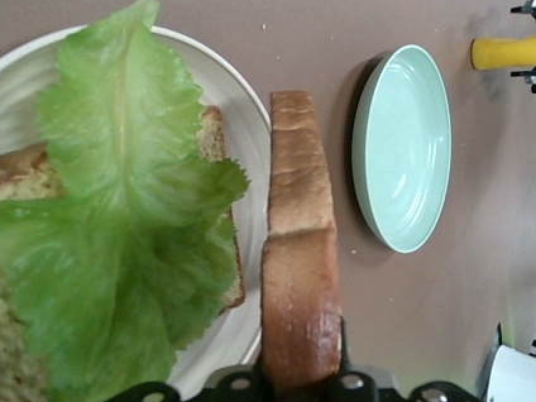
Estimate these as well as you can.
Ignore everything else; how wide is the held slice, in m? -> 0.020
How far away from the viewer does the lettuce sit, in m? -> 0.203
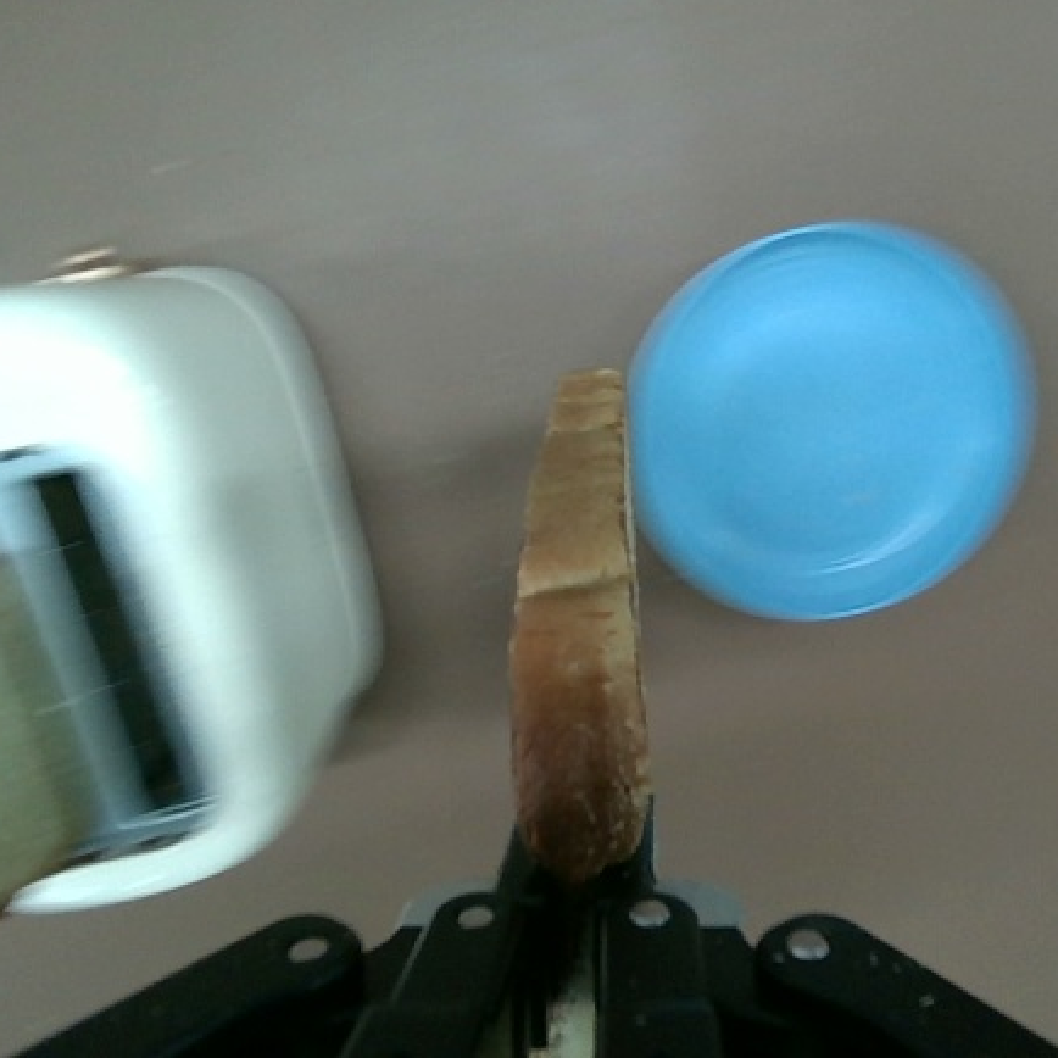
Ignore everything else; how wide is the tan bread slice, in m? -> 0.017
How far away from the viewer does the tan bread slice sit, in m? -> 0.126
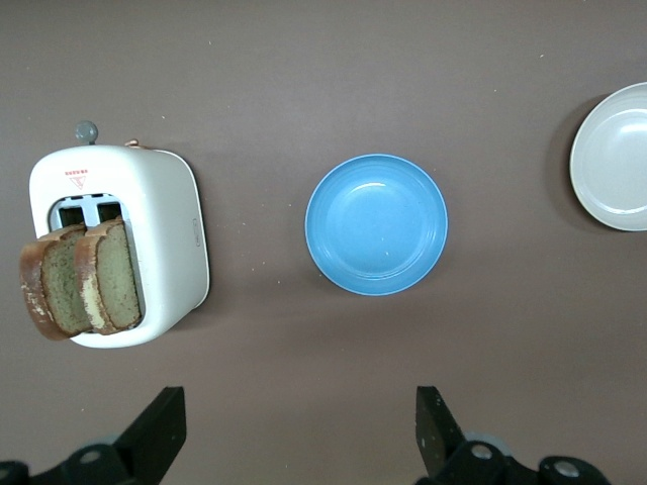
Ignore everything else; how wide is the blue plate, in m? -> 0.201
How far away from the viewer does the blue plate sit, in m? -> 0.563
